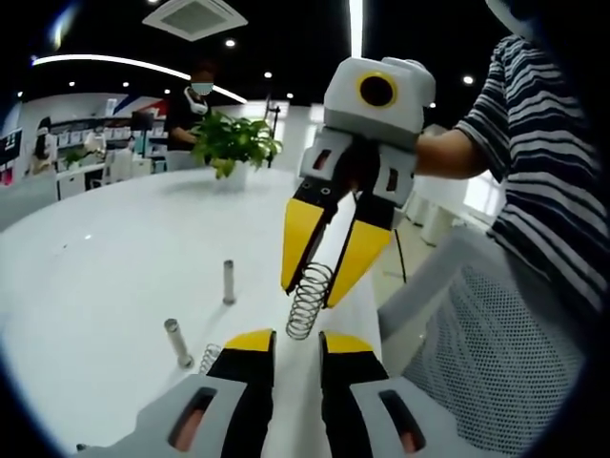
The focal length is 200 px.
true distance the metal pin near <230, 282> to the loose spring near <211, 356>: 9 cm
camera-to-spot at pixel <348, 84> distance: 11 cm
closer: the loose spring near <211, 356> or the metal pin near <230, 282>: the loose spring
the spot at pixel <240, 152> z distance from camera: 69 cm
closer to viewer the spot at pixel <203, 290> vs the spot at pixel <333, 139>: the spot at pixel <333, 139>
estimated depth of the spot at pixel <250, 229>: 44 cm
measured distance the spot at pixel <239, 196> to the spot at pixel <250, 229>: 32 cm
